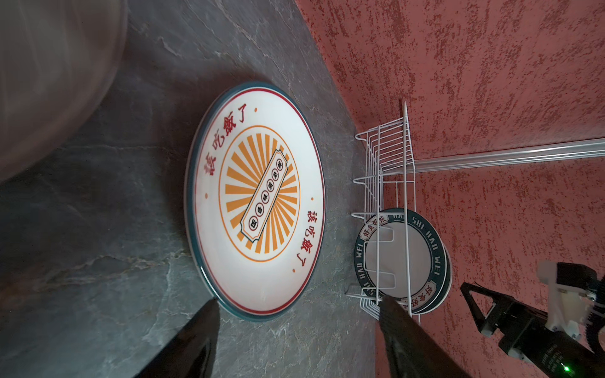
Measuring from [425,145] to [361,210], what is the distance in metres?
0.306

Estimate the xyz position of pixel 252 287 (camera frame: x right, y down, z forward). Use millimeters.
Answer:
(-40, 79, 180)

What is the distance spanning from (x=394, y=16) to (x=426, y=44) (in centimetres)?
7.8

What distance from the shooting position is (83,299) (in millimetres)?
100

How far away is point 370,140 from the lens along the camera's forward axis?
0.605 metres

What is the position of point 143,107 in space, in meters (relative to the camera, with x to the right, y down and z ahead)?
(-0.094, -0.045, 0.127)

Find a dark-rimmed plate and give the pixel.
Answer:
(402,258)

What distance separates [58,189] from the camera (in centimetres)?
9.6

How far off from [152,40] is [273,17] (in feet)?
0.558

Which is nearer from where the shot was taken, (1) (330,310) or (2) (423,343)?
(2) (423,343)

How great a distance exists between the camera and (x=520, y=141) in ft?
1.941

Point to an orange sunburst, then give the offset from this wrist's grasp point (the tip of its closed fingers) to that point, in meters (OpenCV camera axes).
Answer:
(255, 199), offset (-0.042, -0.040, 0.108)

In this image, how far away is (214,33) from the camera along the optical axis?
176mm

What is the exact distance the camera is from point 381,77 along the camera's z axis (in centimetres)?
43.7

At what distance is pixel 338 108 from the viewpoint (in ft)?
1.428

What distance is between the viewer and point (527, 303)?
1.784 ft

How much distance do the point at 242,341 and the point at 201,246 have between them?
10.7 centimetres

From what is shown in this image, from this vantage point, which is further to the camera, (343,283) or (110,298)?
(343,283)

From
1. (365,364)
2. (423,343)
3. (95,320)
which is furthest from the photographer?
(365,364)
